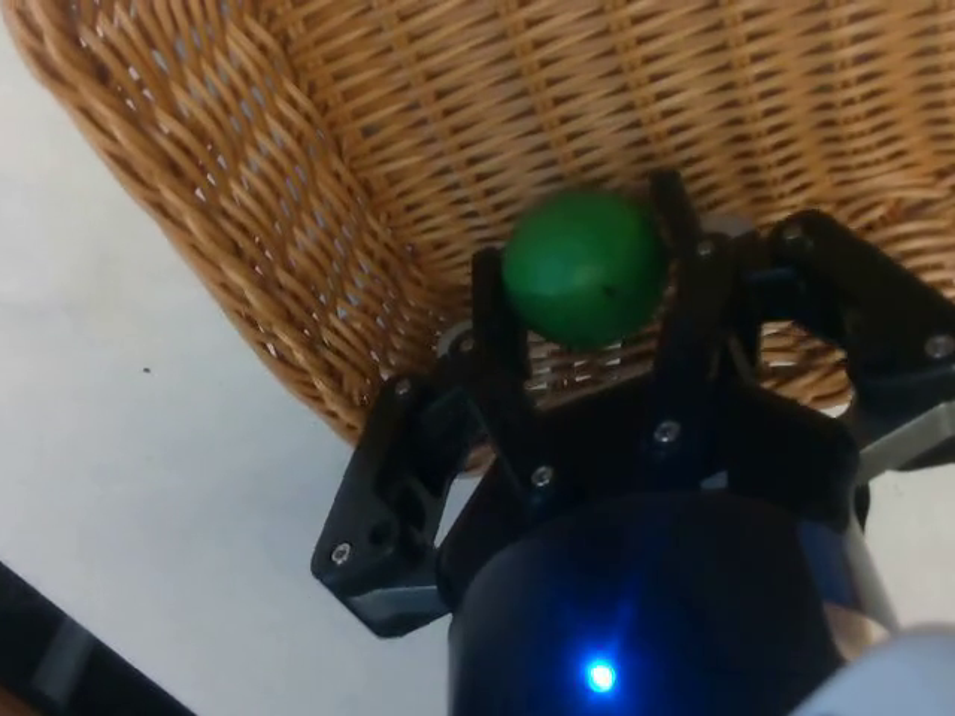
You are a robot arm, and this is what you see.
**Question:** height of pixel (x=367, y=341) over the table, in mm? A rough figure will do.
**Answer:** 41

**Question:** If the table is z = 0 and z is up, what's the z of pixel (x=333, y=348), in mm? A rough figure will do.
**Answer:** 51

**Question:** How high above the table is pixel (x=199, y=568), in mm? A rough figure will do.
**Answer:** 0

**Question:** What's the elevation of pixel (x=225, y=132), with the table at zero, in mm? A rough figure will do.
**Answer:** 40

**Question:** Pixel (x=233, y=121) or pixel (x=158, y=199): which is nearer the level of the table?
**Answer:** pixel (x=233, y=121)

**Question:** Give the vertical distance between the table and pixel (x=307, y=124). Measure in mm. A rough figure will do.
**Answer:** 19

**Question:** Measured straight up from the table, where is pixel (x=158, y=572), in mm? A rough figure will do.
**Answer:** 0

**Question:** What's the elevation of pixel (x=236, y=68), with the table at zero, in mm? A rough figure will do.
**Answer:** 26

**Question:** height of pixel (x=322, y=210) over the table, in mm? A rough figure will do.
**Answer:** 29

